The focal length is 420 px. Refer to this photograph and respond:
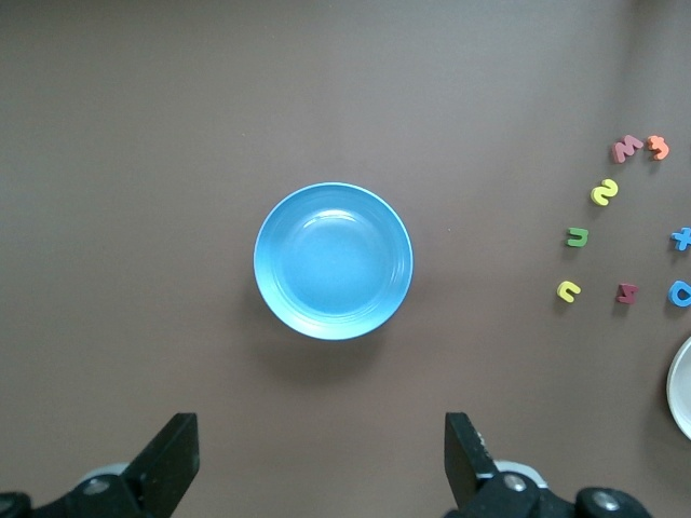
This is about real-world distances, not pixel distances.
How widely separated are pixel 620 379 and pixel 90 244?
0.732 m

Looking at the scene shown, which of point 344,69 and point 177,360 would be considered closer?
point 344,69

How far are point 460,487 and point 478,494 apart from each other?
28 millimetres

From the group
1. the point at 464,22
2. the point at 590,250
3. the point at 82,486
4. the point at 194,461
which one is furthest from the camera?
the point at 590,250

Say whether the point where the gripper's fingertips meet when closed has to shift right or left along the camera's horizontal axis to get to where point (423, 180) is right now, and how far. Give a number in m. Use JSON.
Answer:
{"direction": "right", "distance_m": 0.105}

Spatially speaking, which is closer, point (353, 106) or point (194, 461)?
point (194, 461)

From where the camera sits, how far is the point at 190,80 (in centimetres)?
51.4

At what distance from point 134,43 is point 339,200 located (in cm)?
31.6

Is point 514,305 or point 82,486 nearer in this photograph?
point 82,486

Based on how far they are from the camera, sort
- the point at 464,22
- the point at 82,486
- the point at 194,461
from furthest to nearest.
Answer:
the point at 464,22 > the point at 194,461 > the point at 82,486

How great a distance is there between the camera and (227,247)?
0.542 meters

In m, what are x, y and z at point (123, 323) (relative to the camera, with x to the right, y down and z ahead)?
(-0.300, 0.079, 0.555)

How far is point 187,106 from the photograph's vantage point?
51.8 centimetres

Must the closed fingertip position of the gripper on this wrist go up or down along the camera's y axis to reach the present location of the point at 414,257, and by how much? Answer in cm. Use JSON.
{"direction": "up", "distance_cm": 7.1}

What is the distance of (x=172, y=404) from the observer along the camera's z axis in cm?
57.0

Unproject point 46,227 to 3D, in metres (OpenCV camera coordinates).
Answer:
(-0.391, -0.048, 0.537)

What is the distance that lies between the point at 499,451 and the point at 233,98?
1.934 ft

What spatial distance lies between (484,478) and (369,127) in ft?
1.540

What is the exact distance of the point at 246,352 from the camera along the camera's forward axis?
0.560 meters

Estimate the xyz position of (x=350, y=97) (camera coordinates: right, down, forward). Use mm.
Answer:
(2, -206, 517)

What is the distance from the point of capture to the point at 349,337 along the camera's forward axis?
53.1cm

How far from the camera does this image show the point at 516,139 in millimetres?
524

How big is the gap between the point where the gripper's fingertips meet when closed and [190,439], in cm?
4.9

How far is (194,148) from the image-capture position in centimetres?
52.5

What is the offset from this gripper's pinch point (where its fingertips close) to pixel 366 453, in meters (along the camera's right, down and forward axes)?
(0.035, 0.203, 0.416)

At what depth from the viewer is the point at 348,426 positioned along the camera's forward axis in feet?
1.887

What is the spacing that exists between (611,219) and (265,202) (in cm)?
44.8
